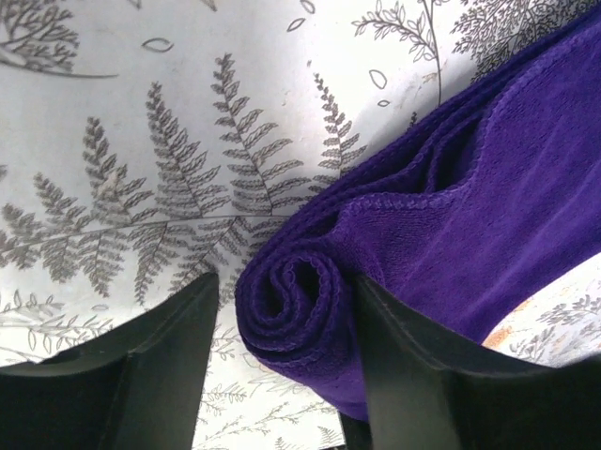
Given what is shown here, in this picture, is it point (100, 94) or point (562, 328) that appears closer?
point (100, 94)

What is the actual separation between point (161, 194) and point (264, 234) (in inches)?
1.63

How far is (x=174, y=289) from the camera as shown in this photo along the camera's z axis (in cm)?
14.4

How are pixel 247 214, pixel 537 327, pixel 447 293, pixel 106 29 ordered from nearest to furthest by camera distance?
pixel 106 29 < pixel 247 214 < pixel 447 293 < pixel 537 327

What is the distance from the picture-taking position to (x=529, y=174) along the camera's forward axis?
0.164 m

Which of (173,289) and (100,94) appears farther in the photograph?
(173,289)

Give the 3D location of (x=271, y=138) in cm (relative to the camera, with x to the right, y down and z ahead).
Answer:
(-0.9, -2.7, 12.5)

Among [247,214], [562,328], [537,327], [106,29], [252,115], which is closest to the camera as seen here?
[106,29]

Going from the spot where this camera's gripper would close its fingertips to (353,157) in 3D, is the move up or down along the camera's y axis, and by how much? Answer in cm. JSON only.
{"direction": "up", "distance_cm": 4.5}

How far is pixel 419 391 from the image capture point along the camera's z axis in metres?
0.074

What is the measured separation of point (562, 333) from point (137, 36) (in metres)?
0.419

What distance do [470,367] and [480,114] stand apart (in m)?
0.100

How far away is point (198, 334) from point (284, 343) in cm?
2.9

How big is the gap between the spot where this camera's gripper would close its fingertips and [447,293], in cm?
8.6

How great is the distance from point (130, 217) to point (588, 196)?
206 millimetres

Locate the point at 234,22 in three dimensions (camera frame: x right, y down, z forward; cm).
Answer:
(-1.7, -5.1, 10.1)

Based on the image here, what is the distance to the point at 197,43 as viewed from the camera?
0.101 m

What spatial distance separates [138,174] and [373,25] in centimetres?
8.0

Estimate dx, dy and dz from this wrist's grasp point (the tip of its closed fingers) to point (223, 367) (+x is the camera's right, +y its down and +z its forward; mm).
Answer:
(-29, 45, 36)

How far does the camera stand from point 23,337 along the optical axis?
0.423 ft

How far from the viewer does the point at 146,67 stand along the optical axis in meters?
0.099

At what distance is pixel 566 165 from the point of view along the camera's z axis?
0.568ft

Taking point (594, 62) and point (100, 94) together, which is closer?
point (100, 94)

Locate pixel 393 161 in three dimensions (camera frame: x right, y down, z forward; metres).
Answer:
(0.033, -0.022, 0.144)

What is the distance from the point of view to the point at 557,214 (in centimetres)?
19.1

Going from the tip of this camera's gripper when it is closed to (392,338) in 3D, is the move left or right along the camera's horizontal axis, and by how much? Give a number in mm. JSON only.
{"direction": "right", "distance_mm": 27}

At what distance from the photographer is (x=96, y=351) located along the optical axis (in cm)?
7.7
